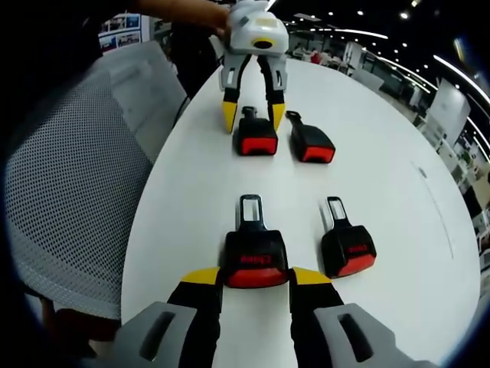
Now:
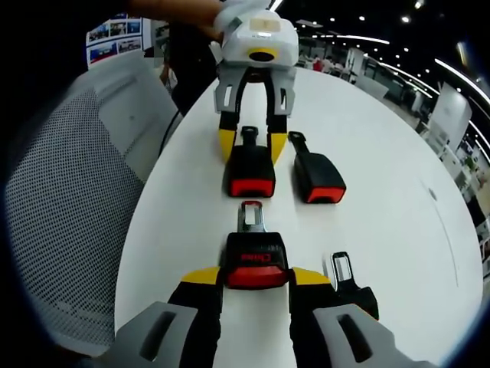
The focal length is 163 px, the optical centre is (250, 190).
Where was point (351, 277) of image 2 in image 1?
[345, 217]
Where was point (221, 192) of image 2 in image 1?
[231, 151]
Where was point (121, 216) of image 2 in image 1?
[133, 184]
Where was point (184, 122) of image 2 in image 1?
[192, 103]
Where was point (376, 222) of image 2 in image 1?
[366, 183]
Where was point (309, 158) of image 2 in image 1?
[304, 128]
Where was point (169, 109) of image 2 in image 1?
[179, 93]
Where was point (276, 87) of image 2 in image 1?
[272, 69]
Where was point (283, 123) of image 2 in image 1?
[281, 96]
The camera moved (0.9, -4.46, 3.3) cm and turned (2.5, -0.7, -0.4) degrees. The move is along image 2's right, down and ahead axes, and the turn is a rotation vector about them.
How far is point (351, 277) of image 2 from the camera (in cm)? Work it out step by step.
In image 1: (345, 217)
Lens distortion: too large to triangulate
Depth by eye ≈ 11.5 cm
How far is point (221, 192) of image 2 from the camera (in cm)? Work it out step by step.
In image 1: (231, 151)
Lens distortion: small
Without the rotation = (231, 151) rotated by (-2.5, 0.7, 0.4) degrees = (233, 158)
Shift in y = 158 - 192 = -34 px
Pixels from centre = 158 - 190 = -32 px
Depth = (focal length · move down - pixels from centre · move ahead) / shift = (163 · (-4.46) - (-32) · 3.3) / (-34) = (-726.98 - (-105.6)) / (-34) = -621.38 / (-34) = 18.3 cm
